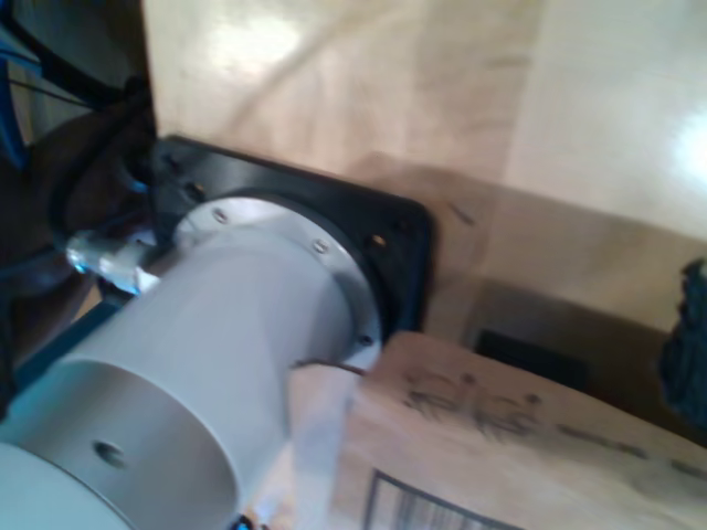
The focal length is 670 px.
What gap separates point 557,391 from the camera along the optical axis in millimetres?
233

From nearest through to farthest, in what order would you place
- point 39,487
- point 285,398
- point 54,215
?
point 39,487 → point 285,398 → point 54,215

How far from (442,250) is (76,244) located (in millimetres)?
184

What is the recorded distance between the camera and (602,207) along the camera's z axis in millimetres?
263

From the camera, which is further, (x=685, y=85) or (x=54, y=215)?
(x=54, y=215)

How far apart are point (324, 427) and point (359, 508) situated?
3.2 centimetres

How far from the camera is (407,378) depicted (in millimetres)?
237

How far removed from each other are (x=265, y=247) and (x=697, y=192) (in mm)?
173

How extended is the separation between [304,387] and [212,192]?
122 millimetres

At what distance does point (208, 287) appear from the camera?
27.4 cm

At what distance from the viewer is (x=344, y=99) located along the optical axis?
11.18 inches

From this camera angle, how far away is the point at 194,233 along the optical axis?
33.4 centimetres

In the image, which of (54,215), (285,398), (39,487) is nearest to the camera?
(39,487)

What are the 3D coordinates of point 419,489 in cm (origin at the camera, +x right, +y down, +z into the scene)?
(2.4, 7.7, 23.5)

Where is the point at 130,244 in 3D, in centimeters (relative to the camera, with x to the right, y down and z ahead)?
(-11.0, -1.2, 33.9)

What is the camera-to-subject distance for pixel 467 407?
0.745ft

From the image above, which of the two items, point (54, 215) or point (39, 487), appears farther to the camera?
point (54, 215)

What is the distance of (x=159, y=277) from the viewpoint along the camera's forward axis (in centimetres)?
29.3

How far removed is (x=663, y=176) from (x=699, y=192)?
1.4 centimetres

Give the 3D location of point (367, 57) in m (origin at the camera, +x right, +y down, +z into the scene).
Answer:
(0.007, -0.085, 0.270)

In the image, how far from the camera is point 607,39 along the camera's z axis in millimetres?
232

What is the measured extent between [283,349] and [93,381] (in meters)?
0.075
